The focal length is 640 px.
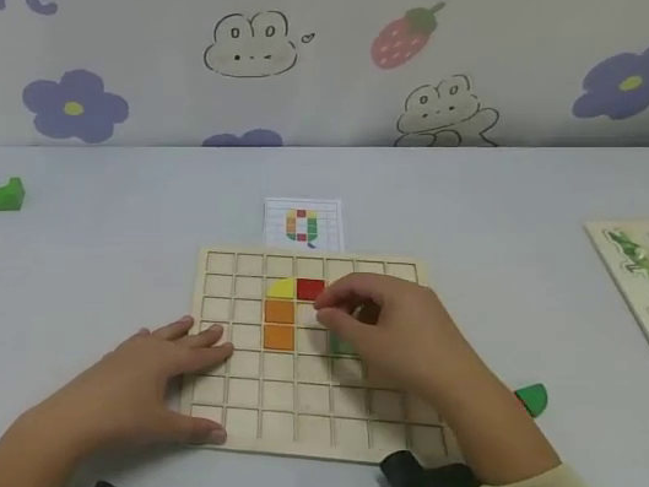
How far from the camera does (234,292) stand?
24.41 inches

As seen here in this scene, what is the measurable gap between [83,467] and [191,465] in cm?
8.5

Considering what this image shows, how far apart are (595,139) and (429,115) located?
23.1 centimetres

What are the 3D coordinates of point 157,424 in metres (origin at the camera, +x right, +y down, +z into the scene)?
(-0.123, 0.150, 0.470)

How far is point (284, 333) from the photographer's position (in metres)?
0.60

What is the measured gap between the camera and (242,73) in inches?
26.19

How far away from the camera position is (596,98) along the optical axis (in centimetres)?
81.1

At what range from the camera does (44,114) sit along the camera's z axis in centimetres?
68.6

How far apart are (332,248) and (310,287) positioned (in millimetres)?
65

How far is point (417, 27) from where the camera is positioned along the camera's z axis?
2.219ft

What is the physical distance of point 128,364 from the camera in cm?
46.9

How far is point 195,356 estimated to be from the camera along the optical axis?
0.54 m

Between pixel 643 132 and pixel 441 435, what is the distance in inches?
21.76

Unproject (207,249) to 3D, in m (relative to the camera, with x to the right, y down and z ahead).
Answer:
(-0.119, 0.008, 0.652)

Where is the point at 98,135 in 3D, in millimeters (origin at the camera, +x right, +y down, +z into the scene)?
(-268, -144, 727)

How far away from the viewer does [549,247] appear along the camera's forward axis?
4.276ft
